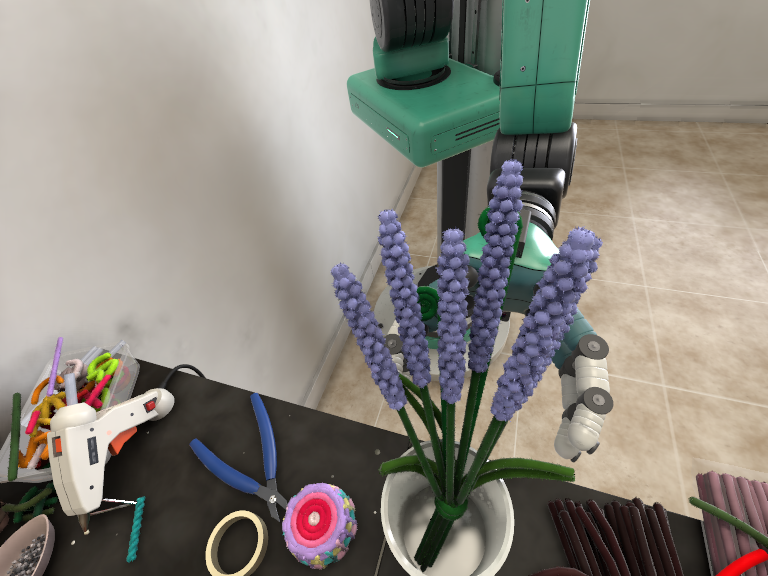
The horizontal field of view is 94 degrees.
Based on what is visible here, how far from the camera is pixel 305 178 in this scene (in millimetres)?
888

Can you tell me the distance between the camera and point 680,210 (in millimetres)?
1537

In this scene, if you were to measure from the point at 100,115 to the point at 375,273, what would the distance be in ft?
3.663

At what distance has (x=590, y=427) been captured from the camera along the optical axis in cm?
20.5

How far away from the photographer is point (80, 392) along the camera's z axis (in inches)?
13.92

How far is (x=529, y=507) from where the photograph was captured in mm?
286

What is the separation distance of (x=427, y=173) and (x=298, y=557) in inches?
74.87

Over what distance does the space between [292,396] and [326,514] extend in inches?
30.49

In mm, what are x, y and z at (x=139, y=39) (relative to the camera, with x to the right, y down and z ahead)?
(-316, -321, 460)

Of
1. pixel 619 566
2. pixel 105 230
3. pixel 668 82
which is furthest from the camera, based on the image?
pixel 668 82

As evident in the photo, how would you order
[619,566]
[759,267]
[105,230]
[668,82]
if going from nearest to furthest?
[619,566]
[105,230]
[759,267]
[668,82]

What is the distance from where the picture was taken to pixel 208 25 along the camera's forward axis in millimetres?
554

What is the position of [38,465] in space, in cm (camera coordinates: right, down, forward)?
(-31.7, 16.3, 32.7)

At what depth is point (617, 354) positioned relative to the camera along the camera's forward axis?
1.143 metres

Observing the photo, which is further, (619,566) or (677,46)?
(677,46)

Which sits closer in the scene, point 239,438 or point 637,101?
point 239,438

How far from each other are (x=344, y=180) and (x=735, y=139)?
2.102 meters

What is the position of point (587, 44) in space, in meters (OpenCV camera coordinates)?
(1.074, -1.285, 1.881)

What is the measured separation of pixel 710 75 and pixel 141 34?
8.281ft

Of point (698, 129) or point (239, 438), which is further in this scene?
point (698, 129)

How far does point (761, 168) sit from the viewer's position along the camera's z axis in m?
1.656

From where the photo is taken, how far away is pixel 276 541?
0.954ft

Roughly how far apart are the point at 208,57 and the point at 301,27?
310 millimetres
